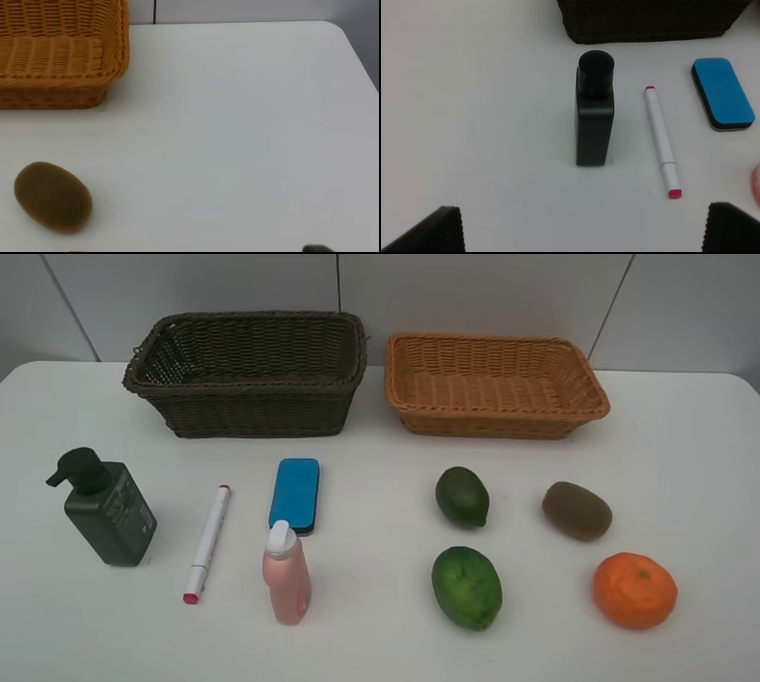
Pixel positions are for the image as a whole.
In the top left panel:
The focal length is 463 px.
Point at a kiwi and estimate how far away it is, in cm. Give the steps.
Position in the image: (53, 196)
Endpoints: (18, 174), (88, 220)
Size in the image = √((88 − 18)² + (220 − 174)²) = 84 px
Real size ≈ 8.1 cm
Distance from the camera = focal length × real size ÷ size in the image = 463 × 8.1 ÷ 84 = 44.6 cm
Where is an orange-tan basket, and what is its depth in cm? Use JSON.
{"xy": [5, 53], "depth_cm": 61.7}
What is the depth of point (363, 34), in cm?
68.9
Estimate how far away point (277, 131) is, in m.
0.52
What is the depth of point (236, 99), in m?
0.56
